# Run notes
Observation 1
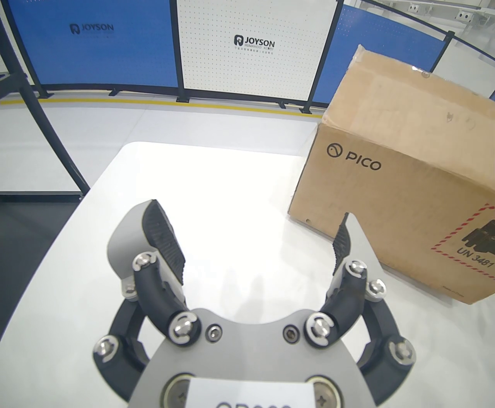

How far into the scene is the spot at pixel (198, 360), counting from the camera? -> around 0.2 ft
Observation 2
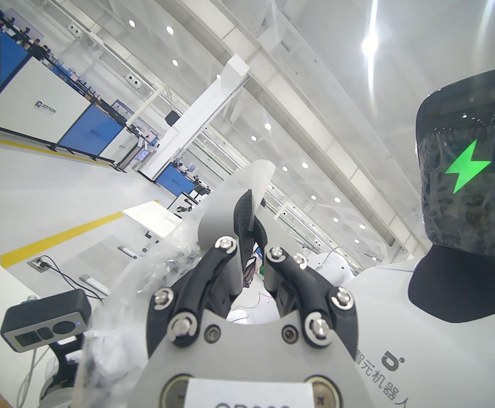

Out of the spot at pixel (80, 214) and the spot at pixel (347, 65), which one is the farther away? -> the spot at pixel (347, 65)
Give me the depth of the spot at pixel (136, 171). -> around 20.6 ft
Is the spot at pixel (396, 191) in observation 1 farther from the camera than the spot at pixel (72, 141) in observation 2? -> no
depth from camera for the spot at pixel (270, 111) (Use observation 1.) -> around 6.9 ft
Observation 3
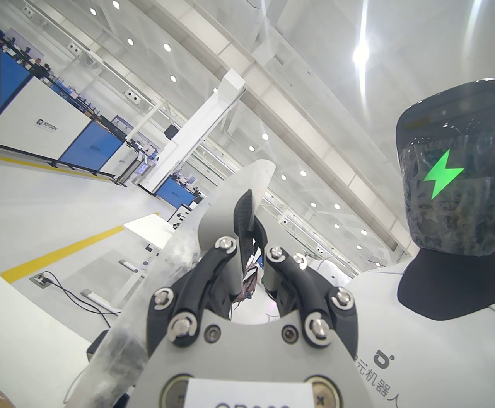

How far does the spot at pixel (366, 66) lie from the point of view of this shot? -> around 18.2 ft
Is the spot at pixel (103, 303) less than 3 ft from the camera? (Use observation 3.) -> no
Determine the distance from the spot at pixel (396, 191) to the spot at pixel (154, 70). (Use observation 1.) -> around 7.7 ft
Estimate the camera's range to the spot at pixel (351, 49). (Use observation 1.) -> around 6.0 ft
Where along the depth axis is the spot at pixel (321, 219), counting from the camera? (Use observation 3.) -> around 33.8 ft
